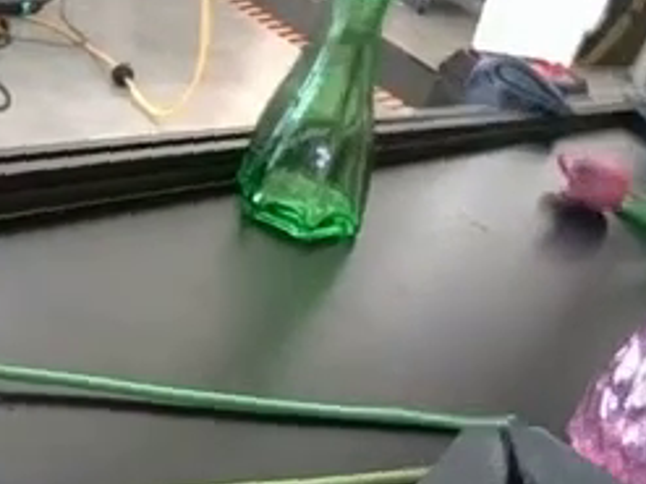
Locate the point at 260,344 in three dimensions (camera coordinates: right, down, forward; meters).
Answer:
(-0.023, 0.039, 0.328)

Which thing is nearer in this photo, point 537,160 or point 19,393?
point 19,393

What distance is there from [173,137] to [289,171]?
6.2cm

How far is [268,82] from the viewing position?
2.973 metres

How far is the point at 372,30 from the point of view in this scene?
37.9 cm

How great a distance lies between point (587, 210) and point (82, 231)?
317 mm

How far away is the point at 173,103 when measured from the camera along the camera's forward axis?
2605 mm

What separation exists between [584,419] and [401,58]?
3316 mm

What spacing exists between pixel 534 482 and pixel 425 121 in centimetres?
48.8

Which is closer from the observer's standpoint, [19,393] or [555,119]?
[19,393]

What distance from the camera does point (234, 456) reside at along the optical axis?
0.897 ft

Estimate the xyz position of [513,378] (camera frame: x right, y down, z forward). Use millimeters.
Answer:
(82, 58, 351)

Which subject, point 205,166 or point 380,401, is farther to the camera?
point 205,166

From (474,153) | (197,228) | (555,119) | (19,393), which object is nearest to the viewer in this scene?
(19,393)

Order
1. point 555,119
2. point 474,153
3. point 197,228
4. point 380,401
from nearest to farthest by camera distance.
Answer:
point 380,401
point 197,228
point 474,153
point 555,119

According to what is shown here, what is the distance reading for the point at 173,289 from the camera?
34.6 cm

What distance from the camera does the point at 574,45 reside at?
10.165 ft

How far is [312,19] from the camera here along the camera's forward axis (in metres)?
3.661

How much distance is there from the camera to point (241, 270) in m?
0.370

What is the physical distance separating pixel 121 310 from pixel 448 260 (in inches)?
6.77

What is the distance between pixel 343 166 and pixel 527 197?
173 millimetres

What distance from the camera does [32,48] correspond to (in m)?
2.649

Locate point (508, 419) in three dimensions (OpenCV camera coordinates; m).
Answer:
(0.074, 0.070, 0.325)
